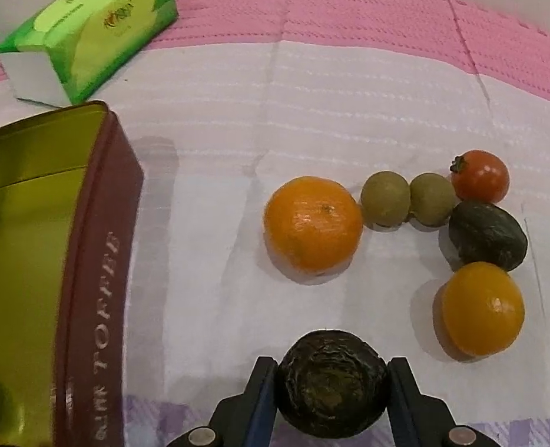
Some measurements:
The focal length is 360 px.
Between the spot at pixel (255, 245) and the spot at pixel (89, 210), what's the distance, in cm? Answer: approx 8 centimetres
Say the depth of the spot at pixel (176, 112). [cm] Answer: About 22 centimetres.
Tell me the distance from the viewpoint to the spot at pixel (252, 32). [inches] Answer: 11 inches, roughly.
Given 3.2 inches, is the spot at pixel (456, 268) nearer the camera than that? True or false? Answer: false
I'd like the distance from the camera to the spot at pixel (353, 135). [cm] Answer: That's 20 centimetres.
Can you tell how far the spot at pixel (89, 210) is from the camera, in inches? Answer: I'd estimate 5 inches.
